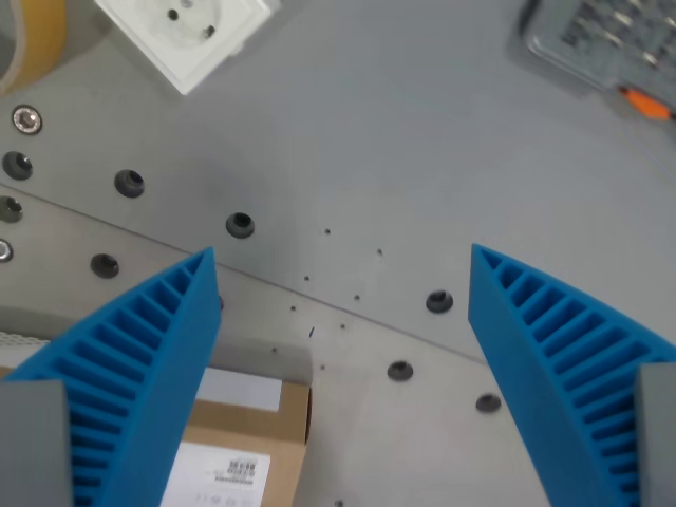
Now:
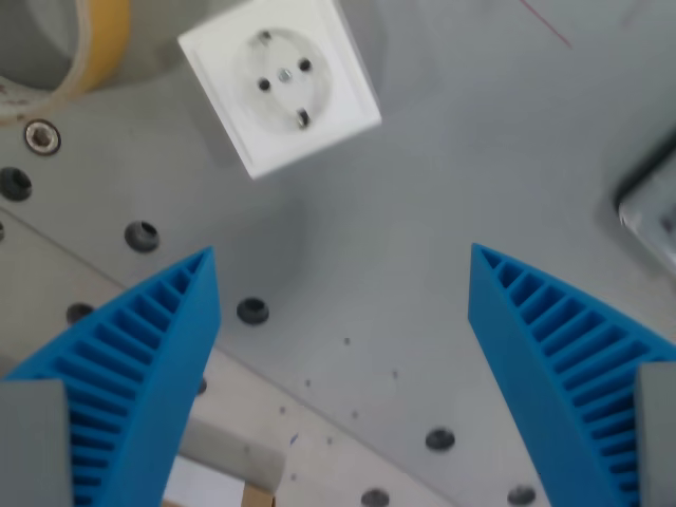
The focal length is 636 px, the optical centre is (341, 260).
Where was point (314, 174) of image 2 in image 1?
[250, 88]
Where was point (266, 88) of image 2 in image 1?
[175, 17]
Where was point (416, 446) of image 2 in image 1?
[419, 313]
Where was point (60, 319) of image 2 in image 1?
[85, 271]
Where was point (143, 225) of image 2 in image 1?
[130, 175]
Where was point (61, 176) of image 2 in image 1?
[51, 149]
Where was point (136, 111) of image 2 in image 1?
[91, 75]
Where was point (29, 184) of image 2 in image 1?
[29, 163]
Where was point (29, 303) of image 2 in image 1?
[60, 265]
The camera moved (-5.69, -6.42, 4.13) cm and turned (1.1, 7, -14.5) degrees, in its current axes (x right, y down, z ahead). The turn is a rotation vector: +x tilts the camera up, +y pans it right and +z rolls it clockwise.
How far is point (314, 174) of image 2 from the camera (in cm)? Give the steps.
Same point in image 1: (250, 88)
Lens distortion: small
With the camera's turn undone = (250, 88) rotated by (-1.1, -7, 14.5) degrees = (216, 70)
Parallax in y = 70 − 174 = -104 px
Pixels from centre = 70 − 260 = -190 px
Depth = (focal length × move down − pixels from centre × move ahead) / parallax = (636 × (-6.42) − (-190) × 4.13) / (-104) = (-4083.12 − (-784.7)) / (-104) = -3298.42 / (-104) = 31.7 cm
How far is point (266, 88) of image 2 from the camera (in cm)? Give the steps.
Same point in image 1: (175, 17)
Lens distortion: small
With the camera's turn undone = (175, 17) rotated by (-1.1, -7, 14.5) degrees = (159, -22)
Parallax in y = -22 − 88 = -110 px
Pixels from centre = -22 − 260 = -282 px
Depth = (focal length × move down − pixels from centre × move ahead) / parallax = (636 × (-6.42) − (-282) × 4.13) / (-110) = (-4083.12 − (-1164.66)) / (-110) = -2918.46 / (-110) = 26.5 cm
